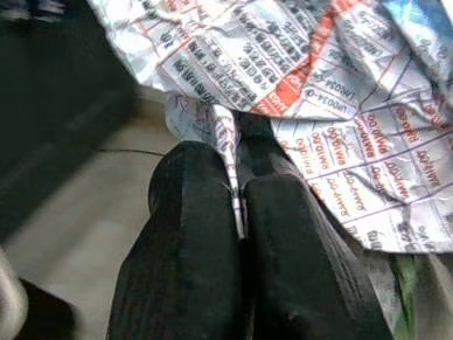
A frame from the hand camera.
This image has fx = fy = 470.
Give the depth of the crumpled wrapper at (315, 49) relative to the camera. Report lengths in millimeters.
102mm
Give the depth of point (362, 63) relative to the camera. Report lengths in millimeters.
105mm
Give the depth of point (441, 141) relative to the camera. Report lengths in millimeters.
104mm
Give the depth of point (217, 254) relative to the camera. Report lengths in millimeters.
64mm
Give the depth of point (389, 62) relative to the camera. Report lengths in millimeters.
104mm
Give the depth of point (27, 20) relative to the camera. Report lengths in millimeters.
996mm
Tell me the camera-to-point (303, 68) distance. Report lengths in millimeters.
102mm
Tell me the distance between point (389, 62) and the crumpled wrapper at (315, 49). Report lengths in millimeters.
16mm
